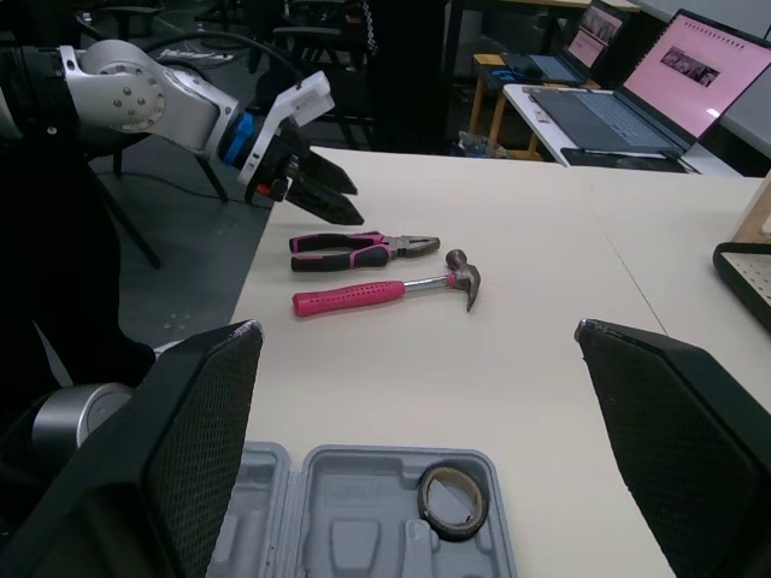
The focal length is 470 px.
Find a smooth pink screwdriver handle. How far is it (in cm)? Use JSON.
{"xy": [370, 294], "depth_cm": 42.4}
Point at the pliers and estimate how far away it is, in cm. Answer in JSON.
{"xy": [374, 247], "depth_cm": 47.4}
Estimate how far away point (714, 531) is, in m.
0.063
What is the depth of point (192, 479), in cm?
6.7
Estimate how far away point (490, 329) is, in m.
0.413
